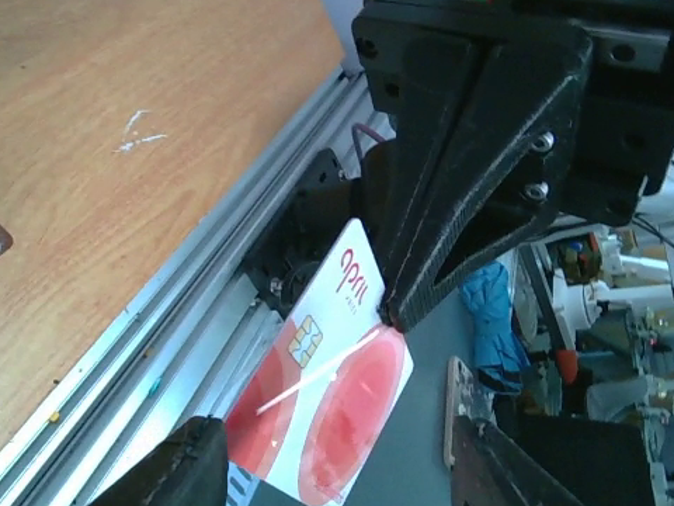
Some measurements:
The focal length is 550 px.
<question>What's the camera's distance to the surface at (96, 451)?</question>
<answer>305 millimeters.</answer>
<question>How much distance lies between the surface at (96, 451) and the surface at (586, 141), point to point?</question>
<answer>291 millimeters.</answer>
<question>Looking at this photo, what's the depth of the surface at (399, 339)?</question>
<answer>157 millimeters.</answer>
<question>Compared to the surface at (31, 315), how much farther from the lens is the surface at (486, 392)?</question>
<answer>574 millimeters.</answer>
